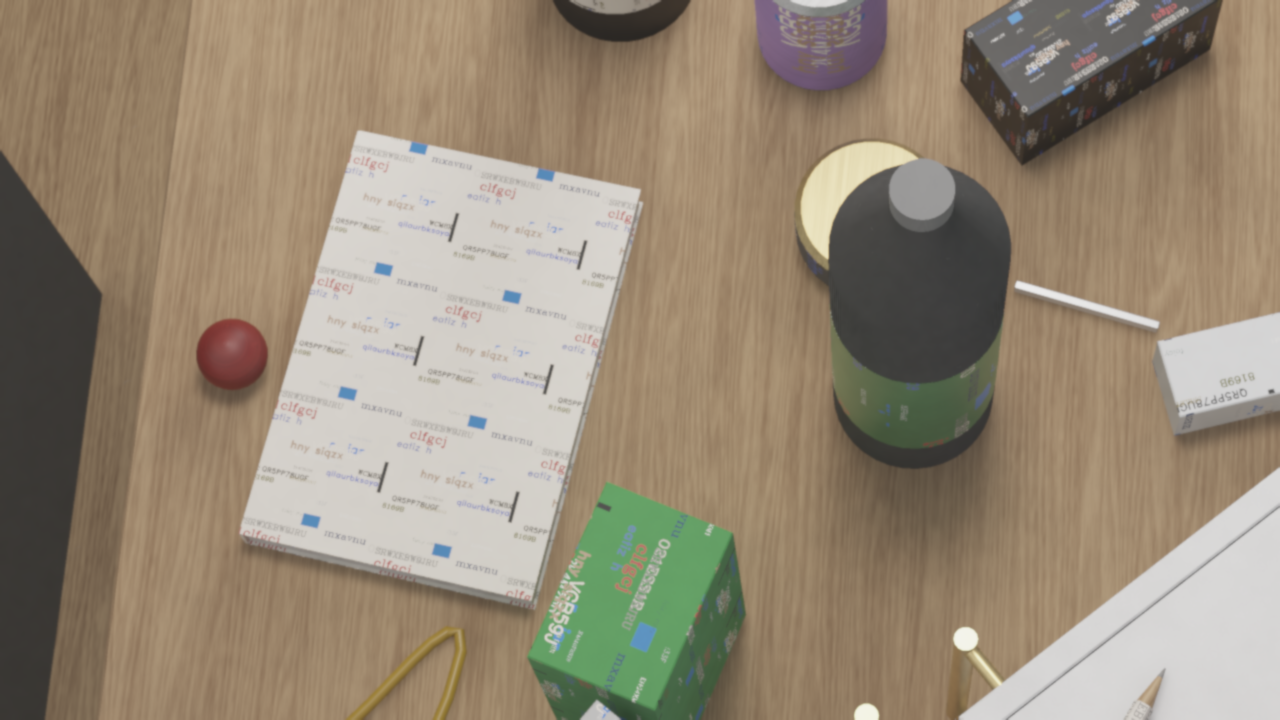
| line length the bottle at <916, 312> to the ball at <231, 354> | 1.4 ft |
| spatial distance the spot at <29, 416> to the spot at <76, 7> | 1.5 ft |
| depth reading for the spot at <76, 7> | 9.1 ft |
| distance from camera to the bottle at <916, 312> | 4.9 ft |
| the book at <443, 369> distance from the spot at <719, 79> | 0.8 ft |
